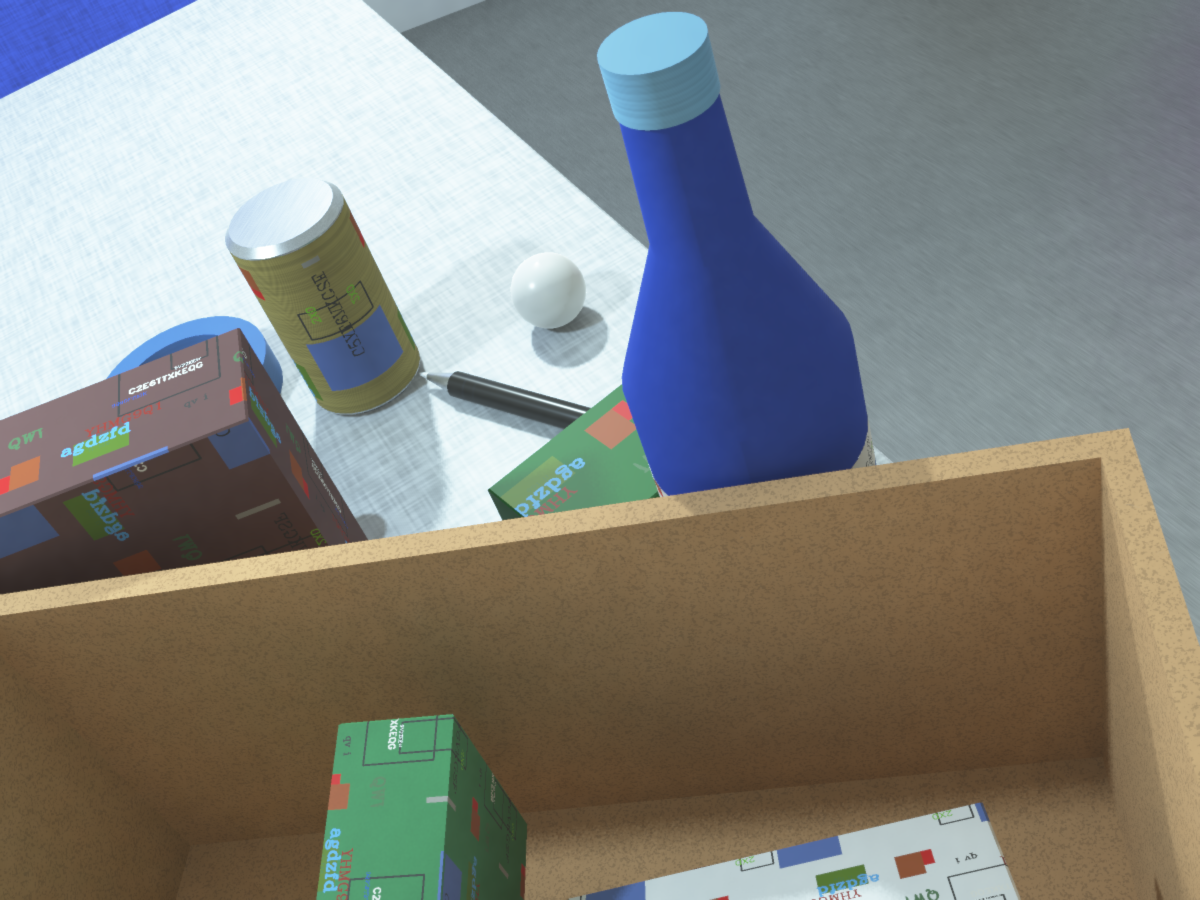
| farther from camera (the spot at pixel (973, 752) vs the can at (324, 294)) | The can at (324, 294) |
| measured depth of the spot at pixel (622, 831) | 53.3 cm |
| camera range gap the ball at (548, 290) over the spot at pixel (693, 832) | 21.2 cm |
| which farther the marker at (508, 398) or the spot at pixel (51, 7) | The spot at pixel (51, 7) |
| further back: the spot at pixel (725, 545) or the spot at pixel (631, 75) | The spot at pixel (725, 545) |
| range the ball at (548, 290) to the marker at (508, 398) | 6.7 cm |
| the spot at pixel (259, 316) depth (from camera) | 85.6 cm |
